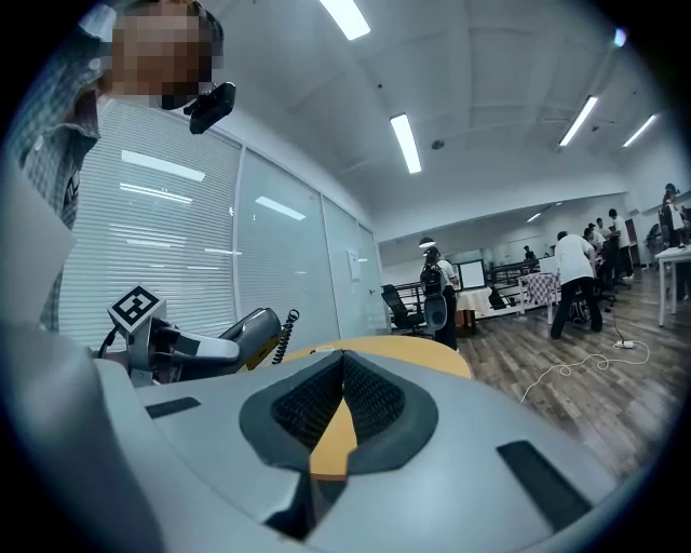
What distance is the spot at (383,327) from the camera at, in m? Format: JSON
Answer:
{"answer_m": 3.138}
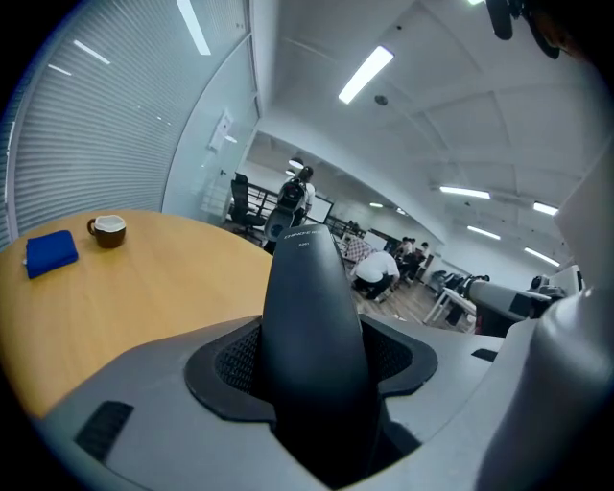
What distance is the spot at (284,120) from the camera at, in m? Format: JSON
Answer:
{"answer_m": 2.498}
